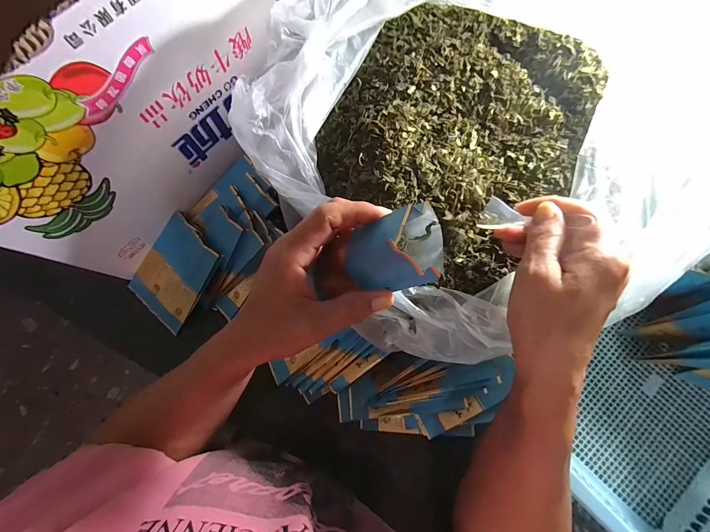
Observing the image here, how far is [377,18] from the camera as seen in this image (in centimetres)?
30.2

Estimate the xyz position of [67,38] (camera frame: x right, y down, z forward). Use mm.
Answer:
(-198, -157, 211)

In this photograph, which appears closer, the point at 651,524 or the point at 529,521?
the point at 529,521

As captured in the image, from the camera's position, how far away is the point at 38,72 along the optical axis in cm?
21.2

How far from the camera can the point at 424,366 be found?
0.33 meters

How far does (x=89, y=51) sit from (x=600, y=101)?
432 mm

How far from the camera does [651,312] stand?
0.36m

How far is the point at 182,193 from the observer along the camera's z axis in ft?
1.29

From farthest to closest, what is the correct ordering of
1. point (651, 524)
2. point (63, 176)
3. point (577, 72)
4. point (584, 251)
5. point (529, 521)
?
point (651, 524) > point (577, 72) > point (63, 176) > point (529, 521) > point (584, 251)

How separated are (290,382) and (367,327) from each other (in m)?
0.13

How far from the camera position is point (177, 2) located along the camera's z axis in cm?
24.9

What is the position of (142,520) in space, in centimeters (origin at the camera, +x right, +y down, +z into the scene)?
(-14.4, 17.3, 20.9)

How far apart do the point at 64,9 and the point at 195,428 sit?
1.076ft

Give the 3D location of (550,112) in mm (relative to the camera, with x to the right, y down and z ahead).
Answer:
(190, -150, 303)

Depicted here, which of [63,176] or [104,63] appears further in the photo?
[63,176]

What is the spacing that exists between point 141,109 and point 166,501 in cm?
33.0

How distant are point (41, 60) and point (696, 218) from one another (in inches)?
19.01

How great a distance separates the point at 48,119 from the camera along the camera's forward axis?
0.771ft

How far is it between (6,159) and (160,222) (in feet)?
0.55

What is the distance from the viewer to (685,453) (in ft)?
1.15

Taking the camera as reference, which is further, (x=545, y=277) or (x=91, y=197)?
(x=91, y=197)

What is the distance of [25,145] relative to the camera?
0.23 meters

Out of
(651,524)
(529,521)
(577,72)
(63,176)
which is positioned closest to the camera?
(529,521)
